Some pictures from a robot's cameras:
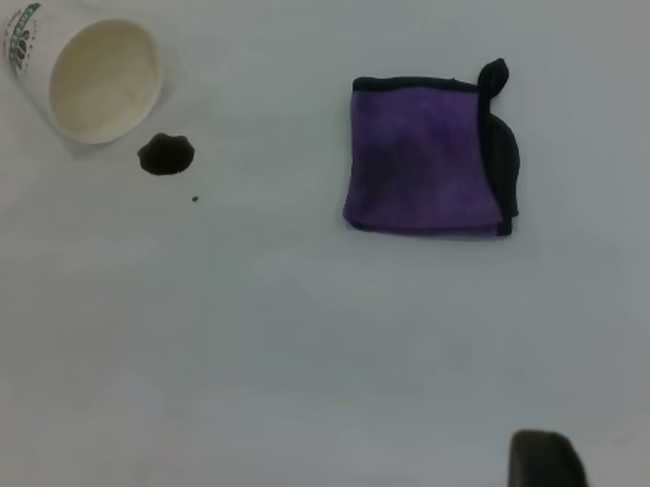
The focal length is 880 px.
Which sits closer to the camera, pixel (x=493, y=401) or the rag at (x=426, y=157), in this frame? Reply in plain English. Comparing pixel (x=493, y=401) with the rag at (x=426, y=157), the nearer to the camera is pixel (x=493, y=401).
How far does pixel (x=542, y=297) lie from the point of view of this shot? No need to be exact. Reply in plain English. The distance between the lens and pixel (x=542, y=297) is 53cm.
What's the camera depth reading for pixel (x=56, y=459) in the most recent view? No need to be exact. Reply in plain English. The depth of pixel (x=56, y=459) in the most recent view is 51cm.
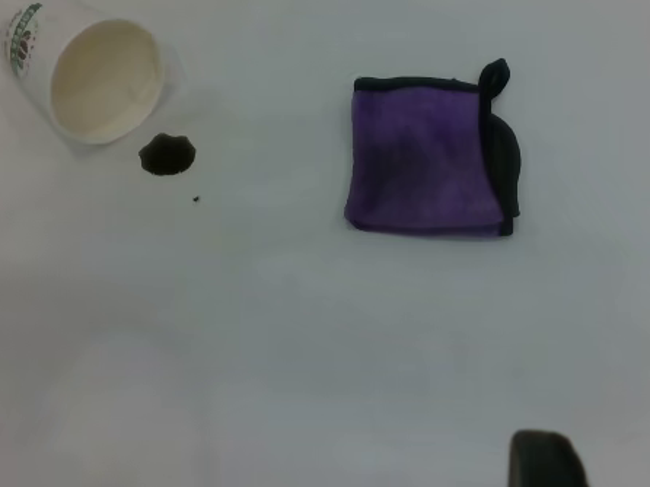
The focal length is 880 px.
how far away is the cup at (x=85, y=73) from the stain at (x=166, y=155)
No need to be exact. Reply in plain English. The stain at (x=166, y=155) and the cup at (x=85, y=73) are 8cm apart.
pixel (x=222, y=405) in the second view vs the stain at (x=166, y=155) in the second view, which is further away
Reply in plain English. Of pixel (x=222, y=405) in the second view and the stain at (x=166, y=155) in the second view, the one farther from the camera is the stain at (x=166, y=155) in the second view.
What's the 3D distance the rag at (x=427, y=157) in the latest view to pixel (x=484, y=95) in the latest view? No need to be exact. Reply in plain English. A straight line from the rag at (x=427, y=157) in the latest view to pixel (x=484, y=95) in the latest view would be 7cm long.
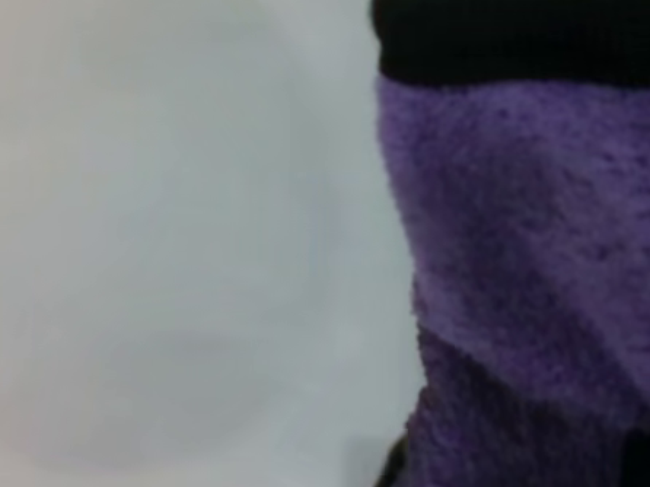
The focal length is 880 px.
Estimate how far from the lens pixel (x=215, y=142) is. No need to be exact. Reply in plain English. Measured from the camera, pixel (x=215, y=142) is 14cm away.
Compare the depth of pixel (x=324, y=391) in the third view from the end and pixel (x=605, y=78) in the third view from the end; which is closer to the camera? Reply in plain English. Pixel (x=324, y=391) in the third view from the end and pixel (x=605, y=78) in the third view from the end differ in depth, and the closer of them is pixel (x=324, y=391) in the third view from the end.
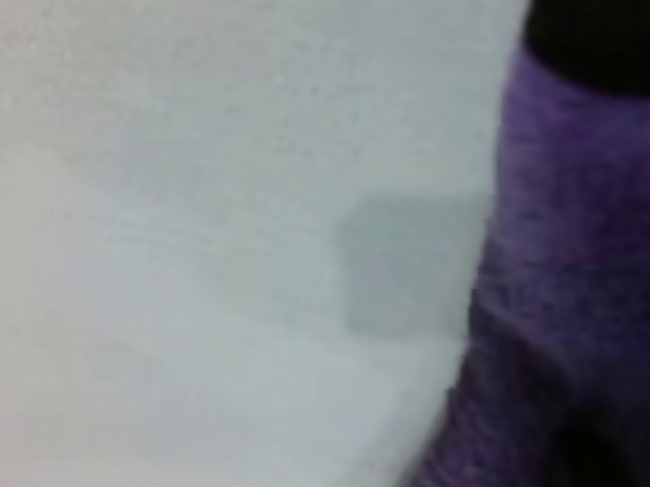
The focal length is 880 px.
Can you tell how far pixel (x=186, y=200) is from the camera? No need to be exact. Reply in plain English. Judging by eye, pixel (x=186, y=200) is 12cm from the camera.
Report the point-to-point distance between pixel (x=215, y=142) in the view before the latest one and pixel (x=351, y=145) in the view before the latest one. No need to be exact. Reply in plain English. The distance separating pixel (x=215, y=142) in the view before the latest one and pixel (x=351, y=145) in the view before the latest one is roughly 2cm.
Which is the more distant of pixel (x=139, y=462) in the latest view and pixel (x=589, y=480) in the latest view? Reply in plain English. Comparing how far pixel (x=139, y=462) in the latest view and pixel (x=589, y=480) in the latest view are from the camera, the farther is pixel (x=139, y=462) in the latest view.
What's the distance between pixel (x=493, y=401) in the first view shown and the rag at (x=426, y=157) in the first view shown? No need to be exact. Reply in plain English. A straight line from pixel (x=493, y=401) in the first view shown to the rag at (x=426, y=157) in the first view shown would be 17cm long.
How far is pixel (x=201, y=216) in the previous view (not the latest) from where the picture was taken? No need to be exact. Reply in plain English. The camera sees pixel (x=201, y=216) in the previous view (not the latest) at a depth of 14cm.
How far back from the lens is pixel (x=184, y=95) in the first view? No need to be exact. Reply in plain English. Judging by eye, pixel (x=184, y=95) in the first view is 64cm from the camera.
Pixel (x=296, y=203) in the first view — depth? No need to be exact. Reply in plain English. The estimated depth of pixel (x=296, y=203) in the first view from the camera is 58cm.
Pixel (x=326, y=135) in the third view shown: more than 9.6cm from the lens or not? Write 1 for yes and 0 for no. 1
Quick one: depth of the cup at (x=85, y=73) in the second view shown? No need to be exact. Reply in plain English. The estimated depth of the cup at (x=85, y=73) in the second view shown from the camera is 63cm.
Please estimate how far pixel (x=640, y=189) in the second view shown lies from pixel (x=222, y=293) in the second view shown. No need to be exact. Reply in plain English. Measured in 3D, the distance from pixel (x=640, y=189) in the second view shown to pixel (x=222, y=293) in the second view shown is 27cm.
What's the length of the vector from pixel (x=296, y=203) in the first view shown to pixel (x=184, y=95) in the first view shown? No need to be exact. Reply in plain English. A straight line from pixel (x=296, y=203) in the first view shown to pixel (x=184, y=95) in the first view shown would be 13cm long.
